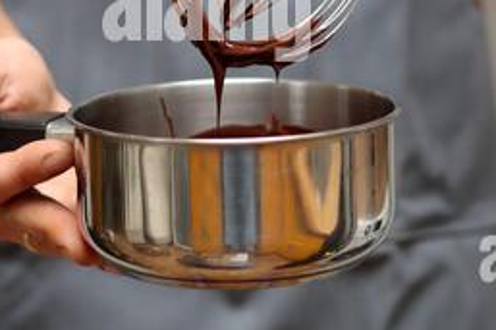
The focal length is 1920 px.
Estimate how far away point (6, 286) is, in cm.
114.3
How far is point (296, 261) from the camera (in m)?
0.80
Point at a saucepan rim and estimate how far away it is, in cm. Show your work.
Location: (238, 139)
Edges: (68, 116), (400, 112)
Size in the image = sqrt((400 - 68)**2 + (116 - 112)**2) = 332 px
Real size ~ 14.1 cm
Distance = focal length * real size / size in the image = 1920 * 14.1 / 332 = 81.5 cm
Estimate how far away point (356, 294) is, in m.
1.14
